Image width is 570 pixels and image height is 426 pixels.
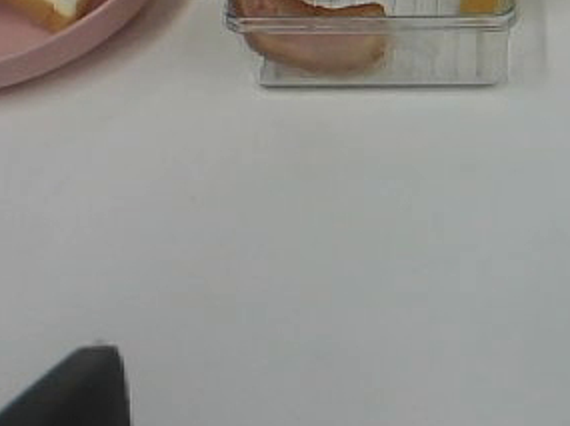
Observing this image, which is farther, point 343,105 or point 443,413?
point 343,105

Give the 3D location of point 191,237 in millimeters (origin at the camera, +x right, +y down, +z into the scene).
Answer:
(-40, 10, 436)

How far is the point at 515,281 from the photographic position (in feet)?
1.31

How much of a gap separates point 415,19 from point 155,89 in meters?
0.14

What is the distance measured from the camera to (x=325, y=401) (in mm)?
382

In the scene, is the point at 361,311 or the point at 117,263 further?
the point at 117,263

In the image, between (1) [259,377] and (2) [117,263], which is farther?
(2) [117,263]

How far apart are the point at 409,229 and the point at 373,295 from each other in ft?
0.12

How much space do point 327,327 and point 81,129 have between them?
16.3cm

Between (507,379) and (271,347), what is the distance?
0.303 feet

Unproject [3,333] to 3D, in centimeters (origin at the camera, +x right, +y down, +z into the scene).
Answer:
(-11.1, 4.7, 42.2)

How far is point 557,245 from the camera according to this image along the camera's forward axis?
15.99 inches

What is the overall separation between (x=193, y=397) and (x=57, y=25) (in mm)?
215

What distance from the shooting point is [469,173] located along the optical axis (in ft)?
1.43

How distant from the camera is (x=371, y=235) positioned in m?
0.42

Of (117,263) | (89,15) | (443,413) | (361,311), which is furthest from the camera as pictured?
(89,15)

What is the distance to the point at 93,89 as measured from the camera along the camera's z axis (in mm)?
497

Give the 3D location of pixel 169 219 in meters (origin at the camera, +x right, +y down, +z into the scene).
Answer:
(-0.050, 0.002, 0.444)

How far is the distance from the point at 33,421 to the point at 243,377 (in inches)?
11.73

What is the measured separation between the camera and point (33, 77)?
0.51 m

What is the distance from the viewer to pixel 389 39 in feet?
1.47

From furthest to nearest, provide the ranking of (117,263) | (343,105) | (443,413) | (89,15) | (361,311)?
(89,15), (343,105), (117,263), (361,311), (443,413)

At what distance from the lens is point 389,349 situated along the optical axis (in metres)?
0.39
